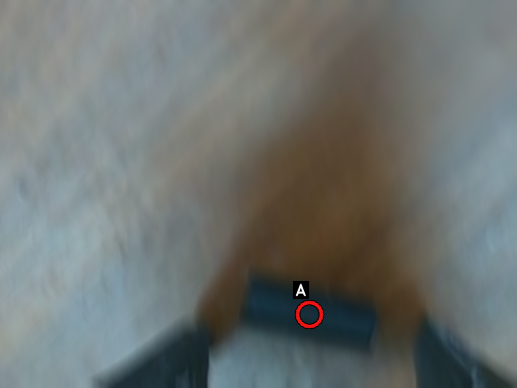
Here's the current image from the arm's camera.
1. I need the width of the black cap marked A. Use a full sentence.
From the image, the width of the black cap marked A is estimated at 11 mm.
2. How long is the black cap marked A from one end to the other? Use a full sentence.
End to end, the black cap marked A spans about 31 mm.
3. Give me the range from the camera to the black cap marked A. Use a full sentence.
The scene depth at the black cap marked A is 145 mm.
